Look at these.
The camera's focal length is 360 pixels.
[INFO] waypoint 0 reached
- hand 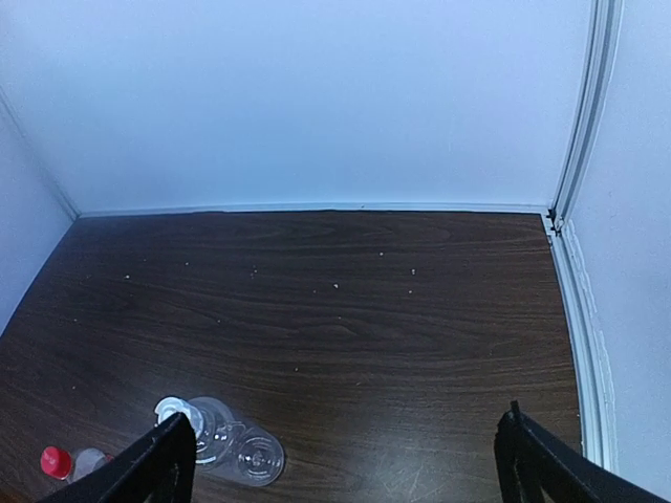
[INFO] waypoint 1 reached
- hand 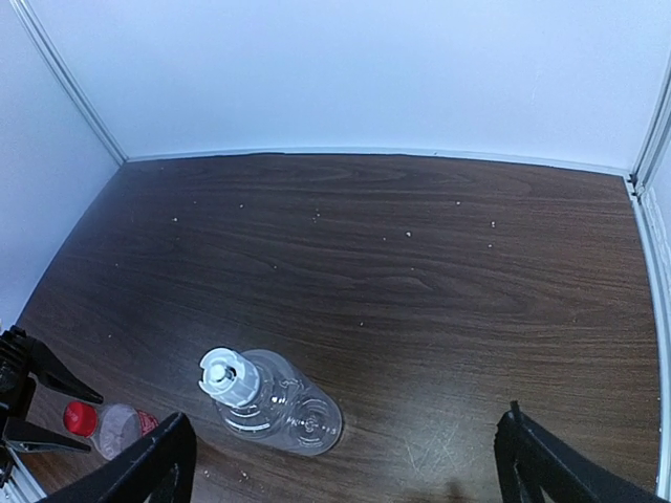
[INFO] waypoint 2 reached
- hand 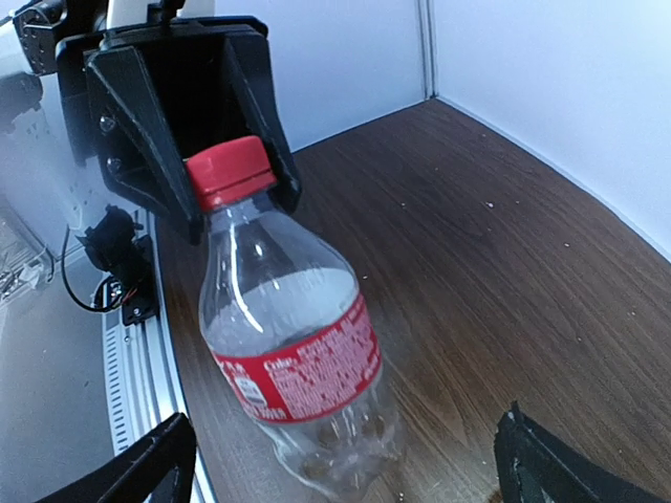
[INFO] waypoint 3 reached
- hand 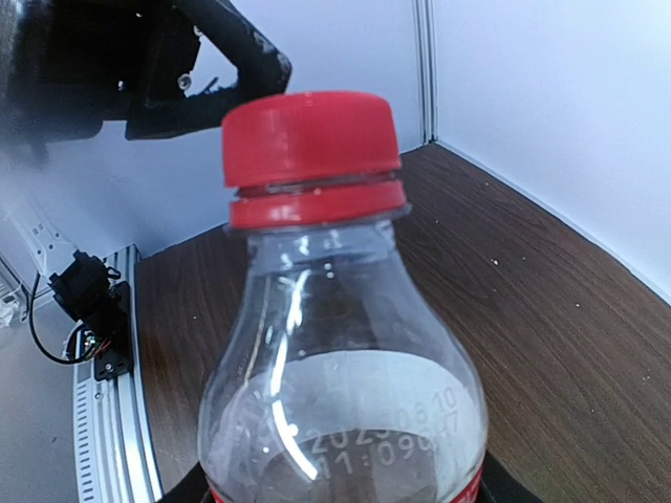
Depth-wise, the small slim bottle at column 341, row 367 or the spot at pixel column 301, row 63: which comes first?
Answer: That's the small slim bottle at column 341, row 367.
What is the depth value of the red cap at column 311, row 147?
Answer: The depth is 0.056 m.
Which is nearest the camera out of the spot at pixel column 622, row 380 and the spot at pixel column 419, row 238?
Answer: Closer: the spot at pixel column 622, row 380
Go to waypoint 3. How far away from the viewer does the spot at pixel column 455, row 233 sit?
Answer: About 0.551 m.
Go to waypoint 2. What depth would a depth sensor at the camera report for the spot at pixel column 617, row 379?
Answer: Somewhere near 0.312 m.
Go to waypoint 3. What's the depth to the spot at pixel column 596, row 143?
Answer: Close to 0.438 m.
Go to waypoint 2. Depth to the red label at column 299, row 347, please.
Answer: I'd estimate 0.106 m.
